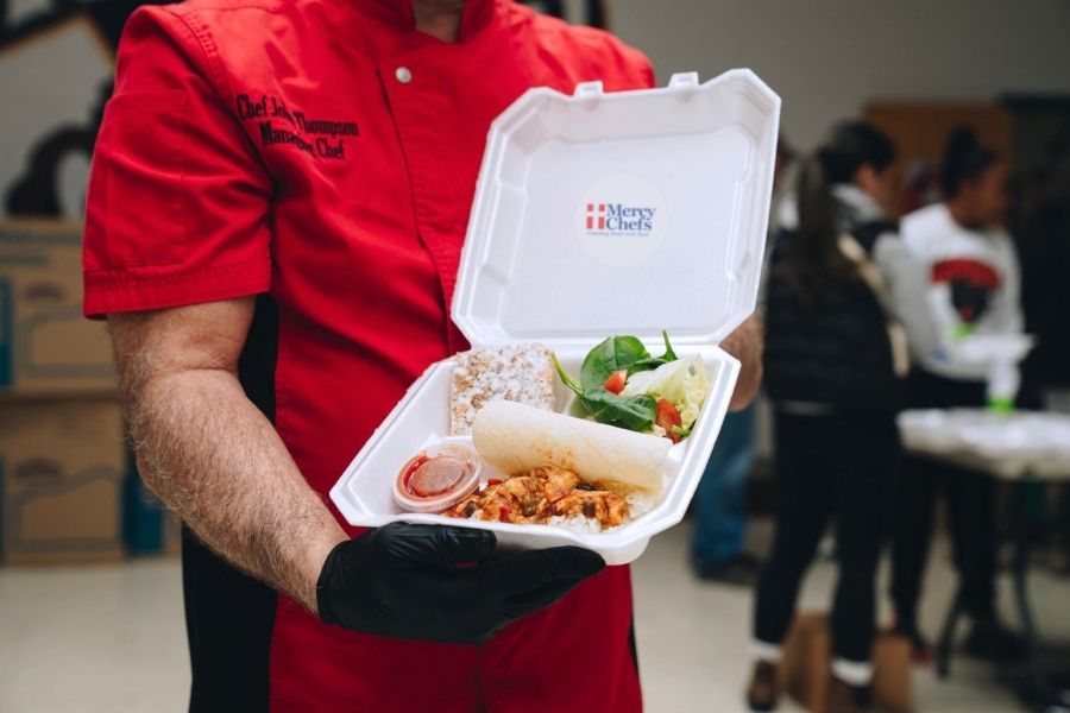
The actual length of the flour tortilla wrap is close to 134mm.
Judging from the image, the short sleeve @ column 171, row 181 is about 210mm long.
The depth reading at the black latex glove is 975mm.
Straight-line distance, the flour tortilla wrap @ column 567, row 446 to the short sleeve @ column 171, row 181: 337mm.
